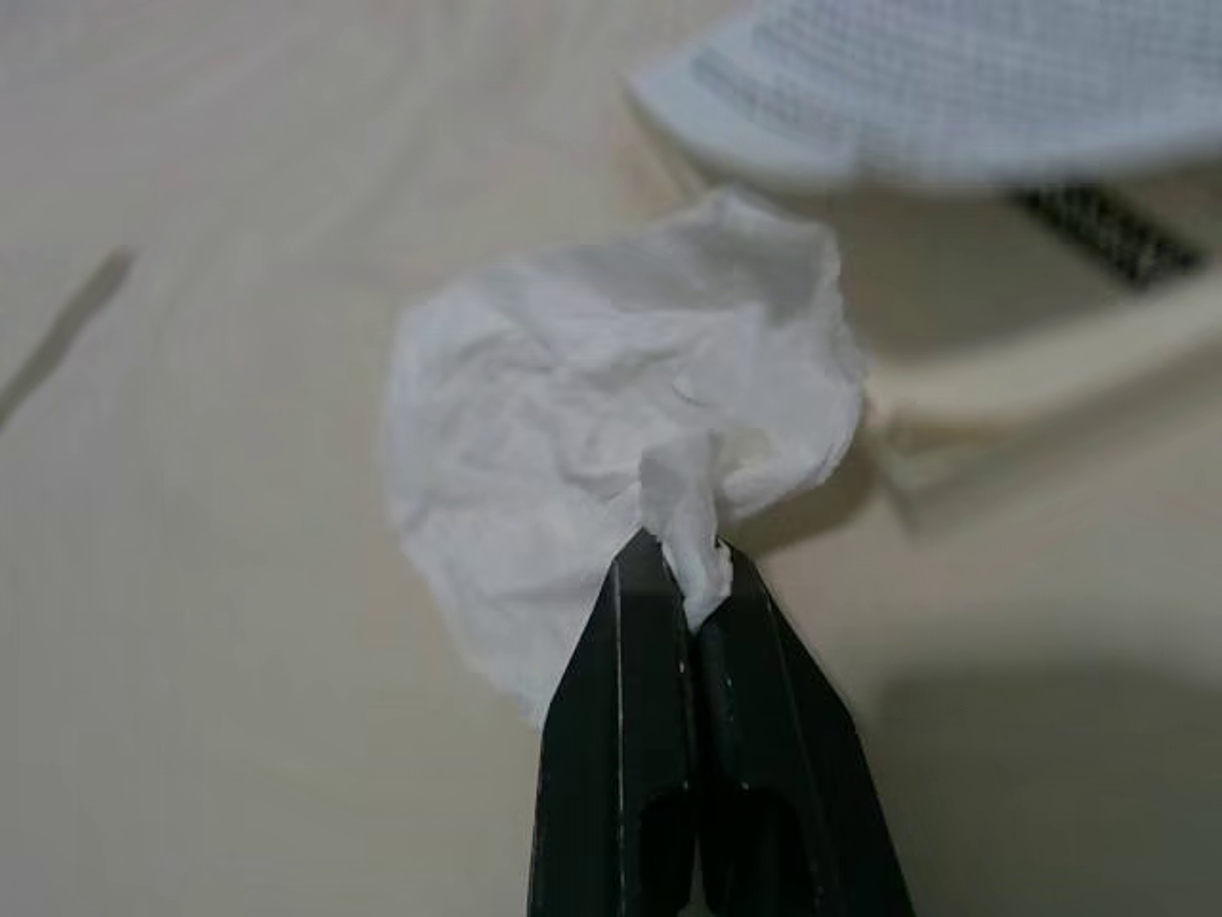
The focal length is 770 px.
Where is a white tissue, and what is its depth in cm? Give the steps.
Pixel: (659, 381)
Edge pixels: (409, 553), (841, 302)
Apparent size = sqrt((841 - 409)^2 + (553 - 302)^2) = 500 px
Actual size ≈ 7.7 cm
Distance = focal length * actual size / apparent size = 770 * 7.7 / 500 = 11.9 cm
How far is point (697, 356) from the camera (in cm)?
11.8
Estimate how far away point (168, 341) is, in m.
0.210
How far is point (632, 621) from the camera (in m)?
0.078
